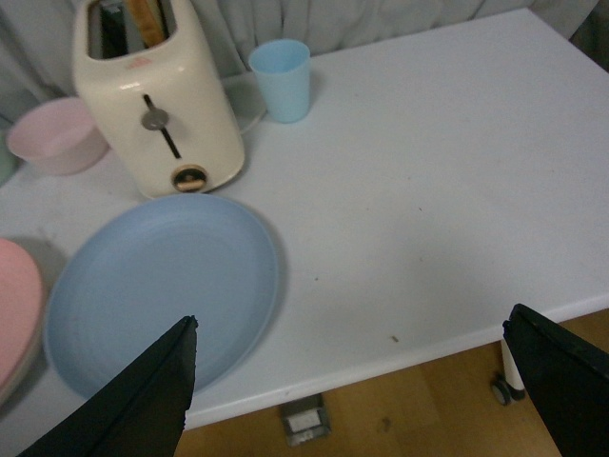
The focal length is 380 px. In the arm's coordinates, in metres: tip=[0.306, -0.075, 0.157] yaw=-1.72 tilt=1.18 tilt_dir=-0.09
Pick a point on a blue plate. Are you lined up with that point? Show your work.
Blue plate: at (181, 256)
Spot straight below the gripper: (349, 452)
Error right in the image ≈ -0.170 m
Error up in the image ≈ 0.184 m
Image right, in the arm's axes = (cos(yaw), sin(yaw)) = (cos(-1.72), sin(-1.72)) = (-0.149, -0.989)
Image up, in the arm's axes = (-sin(yaw), cos(yaw)) = (0.989, -0.149)
Move = error right × image right + error up × image up = -0.170 × (-0.149, -0.989) + 0.184 × (0.989, -0.149) = (0.207, 0.141) m
Target = tip + move = (0.306, -0.075) + (0.207, 0.141) = (0.513, 0.066) m
Distance to move = √(0.207² + 0.141²) = 0.250 m
Lined up (within 0.02 m)? 0.250 ≥ 0.02, so no
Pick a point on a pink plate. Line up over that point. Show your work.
Pink plate: at (22, 289)
Spot straight below the gripper: (349, 452)
Error right in the image ≈ -0.334 m
Error up in the image ≈ 0.146 m
Image right, in the arm's axes = (cos(yaw), sin(yaw)) = (cos(-1.72), sin(-1.72)) = (-0.149, -0.989)
Image up, in the arm's axes = (-sin(yaw), cos(yaw)) = (0.989, -0.149)
Move = error right × image right + error up × image up = -0.334 × (-0.149, -0.989) + 0.146 × (0.989, -0.149) = (0.194, 0.309) m
Target = tip + move = (0.306, -0.075) + (0.194, 0.309) = (0.500, 0.234) m
Distance to move = √(0.194² + 0.309²) = 0.365 m
Lined up already (within 0.02 m)? 0.365 ≥ 0.02, so no
